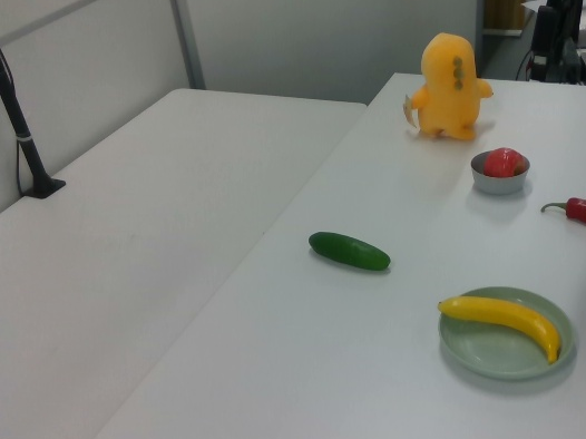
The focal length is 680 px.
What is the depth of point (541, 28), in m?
0.93
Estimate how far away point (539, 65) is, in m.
0.96
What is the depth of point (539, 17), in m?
0.92
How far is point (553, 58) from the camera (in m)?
1.05
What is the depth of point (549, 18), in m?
0.92
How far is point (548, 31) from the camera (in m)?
0.92
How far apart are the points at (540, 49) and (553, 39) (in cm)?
3.1
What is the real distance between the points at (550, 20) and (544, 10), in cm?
1.6
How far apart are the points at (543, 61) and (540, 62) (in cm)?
0.5
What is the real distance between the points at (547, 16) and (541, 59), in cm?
6.3
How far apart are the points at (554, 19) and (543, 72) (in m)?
0.08
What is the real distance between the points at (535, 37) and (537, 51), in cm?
2.0
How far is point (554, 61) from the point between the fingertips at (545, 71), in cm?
4.4
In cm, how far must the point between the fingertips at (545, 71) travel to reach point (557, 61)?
4.4
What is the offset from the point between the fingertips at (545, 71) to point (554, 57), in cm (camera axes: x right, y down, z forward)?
2.1, -3.0, 2.6
